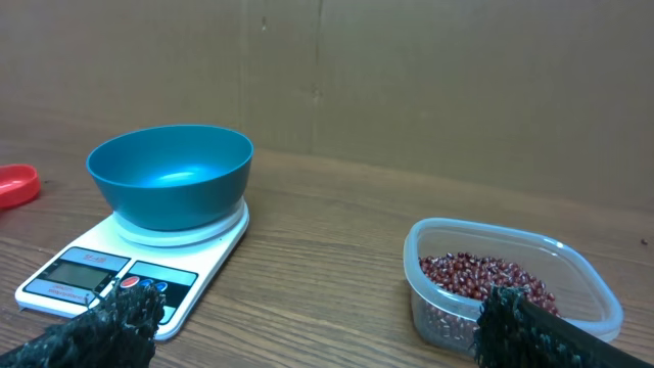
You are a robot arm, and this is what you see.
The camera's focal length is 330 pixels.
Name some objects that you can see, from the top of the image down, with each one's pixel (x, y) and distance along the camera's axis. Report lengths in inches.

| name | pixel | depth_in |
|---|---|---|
| blue bowl | [177, 177] | 16.9 |
| white digital kitchen scale | [181, 265] | 12.7 |
| clear plastic container | [442, 318] | 10.3 |

